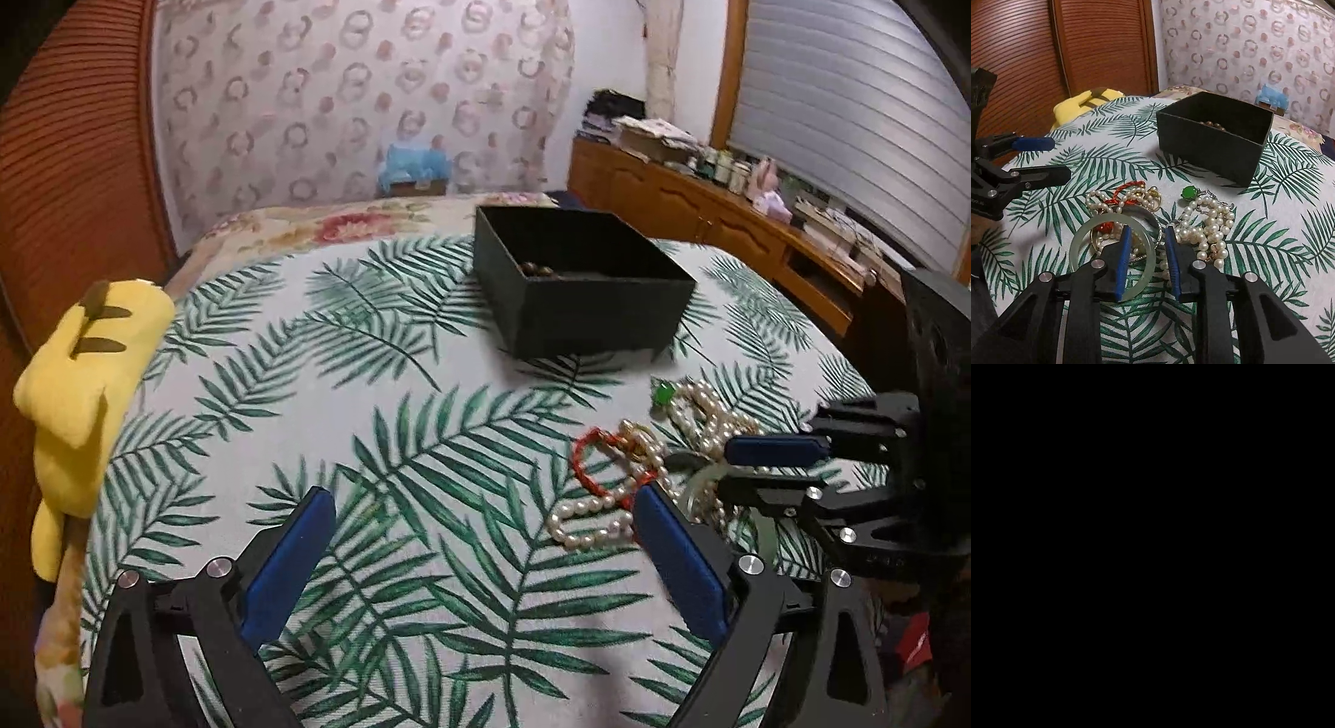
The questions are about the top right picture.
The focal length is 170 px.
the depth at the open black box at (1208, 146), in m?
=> Close to 0.175 m.
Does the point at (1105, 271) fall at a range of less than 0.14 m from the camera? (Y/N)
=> Y
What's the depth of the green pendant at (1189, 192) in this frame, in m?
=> It's about 0.158 m away.
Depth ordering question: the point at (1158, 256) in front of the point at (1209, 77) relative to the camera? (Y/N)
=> Y
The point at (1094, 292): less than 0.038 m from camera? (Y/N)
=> N
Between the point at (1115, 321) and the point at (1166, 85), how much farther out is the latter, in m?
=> I'd say 2.059 m.
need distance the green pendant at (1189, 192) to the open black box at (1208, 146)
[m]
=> Looks like 0.057 m.
